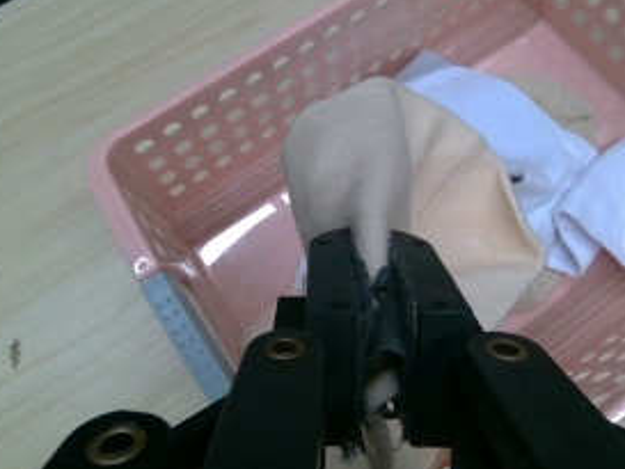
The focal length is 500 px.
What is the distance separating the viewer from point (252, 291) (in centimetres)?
27.7

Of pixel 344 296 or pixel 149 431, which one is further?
pixel 344 296

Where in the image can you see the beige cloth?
(399,188)

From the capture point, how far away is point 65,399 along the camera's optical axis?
0.27 meters

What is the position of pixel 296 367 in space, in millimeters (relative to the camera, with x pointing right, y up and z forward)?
(-2, -18, 68)

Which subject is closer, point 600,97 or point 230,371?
point 230,371

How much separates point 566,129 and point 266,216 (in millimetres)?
181

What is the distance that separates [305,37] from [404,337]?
7.47 inches

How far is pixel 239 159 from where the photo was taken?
28.5cm

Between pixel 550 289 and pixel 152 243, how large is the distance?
0.671 ft

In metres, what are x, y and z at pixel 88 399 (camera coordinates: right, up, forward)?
(-0.120, -0.088, 0.265)

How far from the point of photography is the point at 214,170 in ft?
0.92

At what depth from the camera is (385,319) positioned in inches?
3.62

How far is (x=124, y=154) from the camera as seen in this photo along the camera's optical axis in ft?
0.74

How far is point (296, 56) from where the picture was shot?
9.60 inches

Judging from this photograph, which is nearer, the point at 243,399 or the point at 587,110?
the point at 243,399

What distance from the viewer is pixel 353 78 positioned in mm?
293

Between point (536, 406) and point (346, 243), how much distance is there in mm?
58
